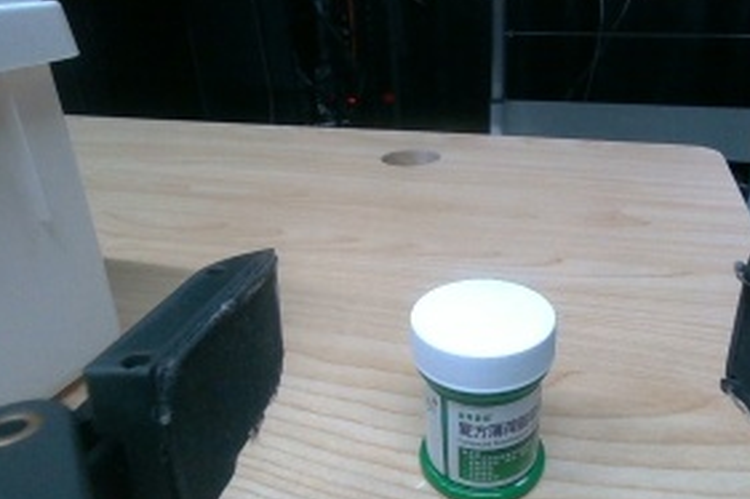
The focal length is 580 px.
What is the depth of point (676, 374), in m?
0.223
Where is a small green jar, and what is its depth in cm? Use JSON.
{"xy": [481, 321], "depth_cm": 16.0}
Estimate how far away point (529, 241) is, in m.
0.336
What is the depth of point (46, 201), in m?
0.197
